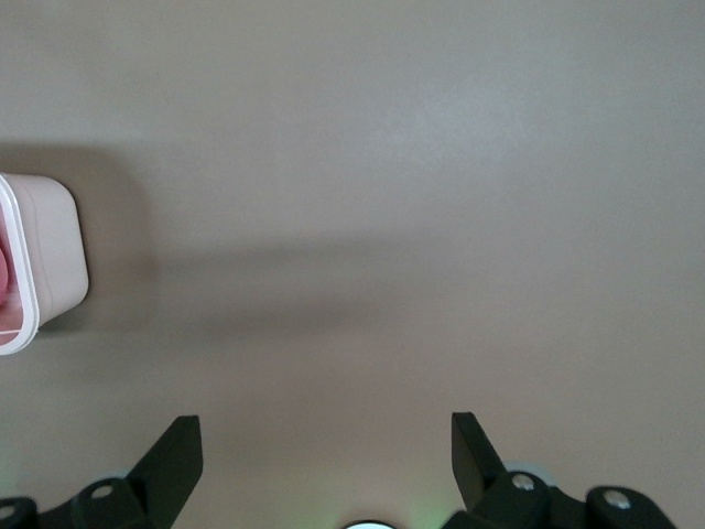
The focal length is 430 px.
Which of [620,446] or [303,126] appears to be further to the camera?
[620,446]

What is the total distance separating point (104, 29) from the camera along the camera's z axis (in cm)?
56.6

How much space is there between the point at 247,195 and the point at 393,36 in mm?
285

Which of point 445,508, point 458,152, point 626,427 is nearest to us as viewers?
point 458,152

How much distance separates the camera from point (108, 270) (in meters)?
0.639

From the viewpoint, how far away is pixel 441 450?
0.660 m

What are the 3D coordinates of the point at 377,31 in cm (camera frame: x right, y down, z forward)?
(2.8, -30.1, 54.2)

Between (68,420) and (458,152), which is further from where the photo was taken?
(68,420)

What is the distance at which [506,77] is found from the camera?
1.779 ft

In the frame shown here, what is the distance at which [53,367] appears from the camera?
2.234 feet

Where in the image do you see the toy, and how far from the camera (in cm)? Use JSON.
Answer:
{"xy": [10, 282], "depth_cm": 49.9}

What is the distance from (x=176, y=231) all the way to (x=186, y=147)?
4.79 inches

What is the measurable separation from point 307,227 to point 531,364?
1.246 ft

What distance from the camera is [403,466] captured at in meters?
0.671

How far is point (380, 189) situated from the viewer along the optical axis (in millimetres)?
584

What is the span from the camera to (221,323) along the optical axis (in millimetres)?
643

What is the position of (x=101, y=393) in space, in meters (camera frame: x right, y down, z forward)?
(-0.410, 0.207, 0.685)

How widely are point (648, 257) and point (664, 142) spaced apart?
0.493 feet
